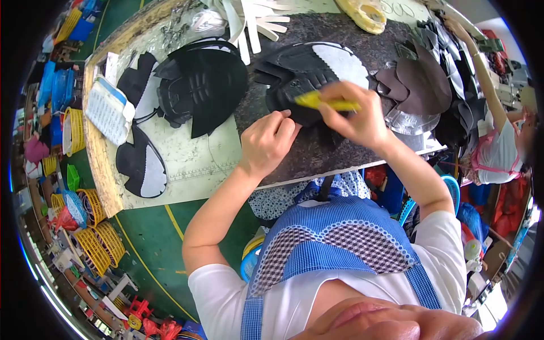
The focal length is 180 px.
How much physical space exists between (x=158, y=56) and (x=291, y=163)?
0.422 meters

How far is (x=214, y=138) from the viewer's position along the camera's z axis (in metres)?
0.353

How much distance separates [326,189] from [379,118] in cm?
24.8

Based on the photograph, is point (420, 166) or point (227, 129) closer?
point (420, 166)

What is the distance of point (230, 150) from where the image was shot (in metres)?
0.359

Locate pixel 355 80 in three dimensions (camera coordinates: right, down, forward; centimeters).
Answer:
(14.5, -16.9, 28.5)

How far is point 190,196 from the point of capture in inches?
15.04

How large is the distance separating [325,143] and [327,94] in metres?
0.117

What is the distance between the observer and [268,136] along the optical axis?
25.5 centimetres

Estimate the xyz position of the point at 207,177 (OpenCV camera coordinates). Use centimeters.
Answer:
(-16.5, 2.1, 37.2)

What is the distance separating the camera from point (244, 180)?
0.991 feet

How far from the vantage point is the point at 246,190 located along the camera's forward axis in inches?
12.39

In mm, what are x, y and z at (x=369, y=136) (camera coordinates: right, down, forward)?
(134, -47, 235)

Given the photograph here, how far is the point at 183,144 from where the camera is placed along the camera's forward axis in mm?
351

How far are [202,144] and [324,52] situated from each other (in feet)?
1.034

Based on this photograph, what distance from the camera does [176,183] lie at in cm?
37.5

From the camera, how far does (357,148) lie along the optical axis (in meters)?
0.340

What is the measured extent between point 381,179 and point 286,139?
83.8cm

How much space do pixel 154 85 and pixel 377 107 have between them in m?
0.459

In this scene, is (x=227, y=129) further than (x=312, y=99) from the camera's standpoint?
Yes
